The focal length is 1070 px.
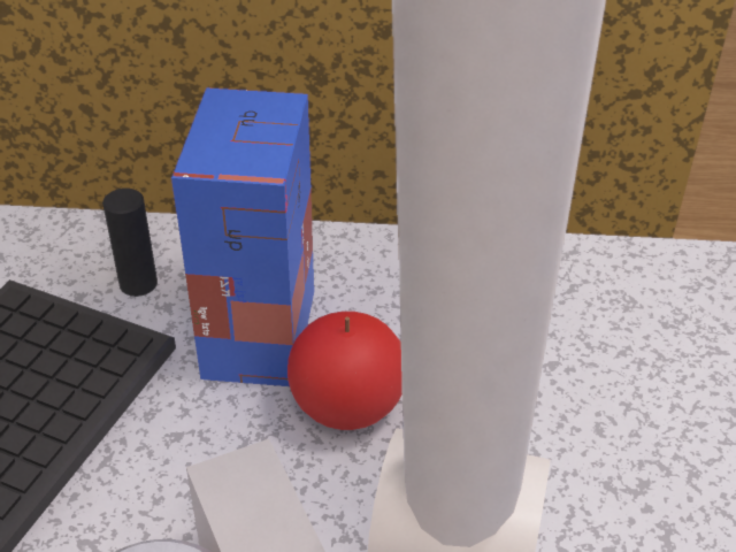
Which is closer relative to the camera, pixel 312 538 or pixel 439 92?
pixel 439 92

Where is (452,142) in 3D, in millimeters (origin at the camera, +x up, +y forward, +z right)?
(31, 251, 20)

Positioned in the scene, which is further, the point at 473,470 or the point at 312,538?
the point at 312,538

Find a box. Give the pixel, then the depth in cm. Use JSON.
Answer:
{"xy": [246, 231], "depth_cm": 58.7}

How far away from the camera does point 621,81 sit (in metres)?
0.950

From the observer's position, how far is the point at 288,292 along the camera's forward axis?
0.616 metres

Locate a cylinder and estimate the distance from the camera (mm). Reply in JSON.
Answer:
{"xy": [130, 242], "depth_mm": 697}

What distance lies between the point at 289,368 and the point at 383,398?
5.9cm

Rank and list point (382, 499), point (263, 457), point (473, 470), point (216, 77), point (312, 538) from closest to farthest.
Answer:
point (473, 470) → point (382, 499) → point (312, 538) → point (263, 457) → point (216, 77)

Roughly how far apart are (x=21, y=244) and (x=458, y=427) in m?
0.503

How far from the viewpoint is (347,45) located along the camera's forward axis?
0.944 meters

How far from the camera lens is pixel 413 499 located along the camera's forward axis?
1.409 ft

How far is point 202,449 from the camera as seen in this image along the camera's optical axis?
0.635 m

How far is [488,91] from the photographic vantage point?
0.236m

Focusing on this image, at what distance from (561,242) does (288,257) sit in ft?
1.019

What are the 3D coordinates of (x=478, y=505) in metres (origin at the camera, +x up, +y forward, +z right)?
(-0.087, 0.406, 0.042)

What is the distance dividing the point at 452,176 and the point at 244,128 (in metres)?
0.356

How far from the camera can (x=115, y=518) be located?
0.599m

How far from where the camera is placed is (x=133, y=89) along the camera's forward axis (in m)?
0.990
